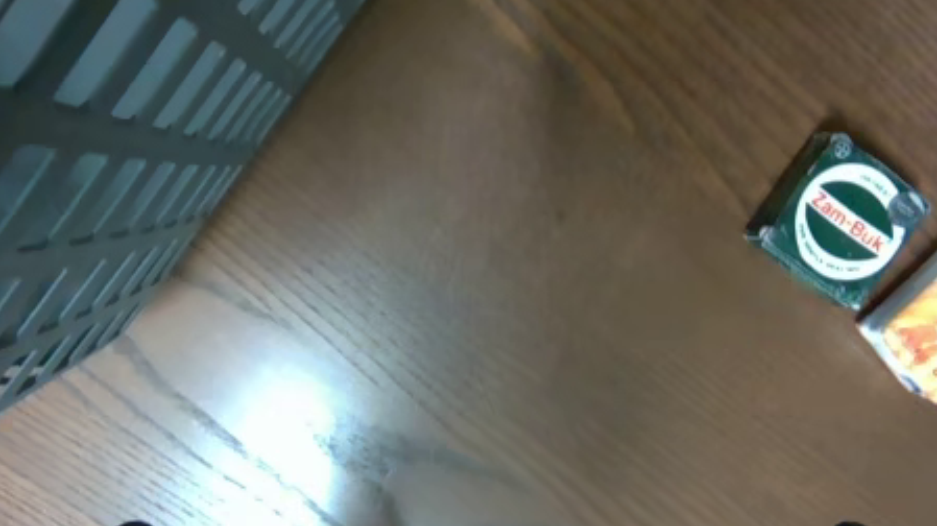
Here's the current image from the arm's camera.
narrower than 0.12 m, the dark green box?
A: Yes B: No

A

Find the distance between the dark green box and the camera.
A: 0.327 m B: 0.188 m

A

